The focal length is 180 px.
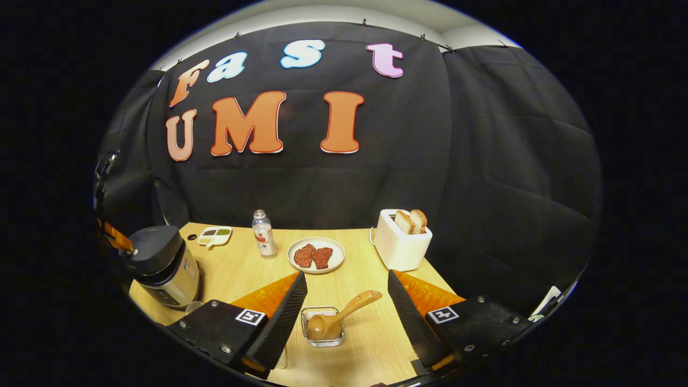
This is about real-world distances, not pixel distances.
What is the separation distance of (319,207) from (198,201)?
64.4 cm

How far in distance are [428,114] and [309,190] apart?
2.195 feet

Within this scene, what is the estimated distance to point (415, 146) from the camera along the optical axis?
694 mm

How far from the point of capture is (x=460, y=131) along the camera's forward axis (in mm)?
642

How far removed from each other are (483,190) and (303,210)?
0.803 metres

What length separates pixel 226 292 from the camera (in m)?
0.331

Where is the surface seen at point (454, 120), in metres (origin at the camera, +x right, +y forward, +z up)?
(0.552, 0.664, 0.438)

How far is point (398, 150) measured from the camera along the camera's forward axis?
69.1 cm

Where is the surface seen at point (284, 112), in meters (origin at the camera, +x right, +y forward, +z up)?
(-0.239, 0.580, 0.380)

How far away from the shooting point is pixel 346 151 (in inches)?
26.48

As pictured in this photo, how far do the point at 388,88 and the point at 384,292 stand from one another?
33.36 inches

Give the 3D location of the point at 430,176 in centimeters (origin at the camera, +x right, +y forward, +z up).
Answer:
(40.7, 75.2, 11.4)

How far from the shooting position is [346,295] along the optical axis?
39.6 cm

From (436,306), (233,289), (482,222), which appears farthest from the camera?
(482,222)

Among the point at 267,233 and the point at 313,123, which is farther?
the point at 313,123

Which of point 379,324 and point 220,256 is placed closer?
point 379,324

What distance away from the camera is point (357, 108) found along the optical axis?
609 mm

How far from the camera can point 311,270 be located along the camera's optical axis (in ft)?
1.517

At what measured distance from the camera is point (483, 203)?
1.853 ft

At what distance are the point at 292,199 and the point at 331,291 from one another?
0.461 metres

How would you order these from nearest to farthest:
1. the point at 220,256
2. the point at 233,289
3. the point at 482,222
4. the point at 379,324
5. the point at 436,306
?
the point at 436,306 → the point at 379,324 → the point at 233,289 → the point at 220,256 → the point at 482,222

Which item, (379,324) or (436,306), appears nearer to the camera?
(436,306)

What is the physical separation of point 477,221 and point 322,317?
72.4 cm
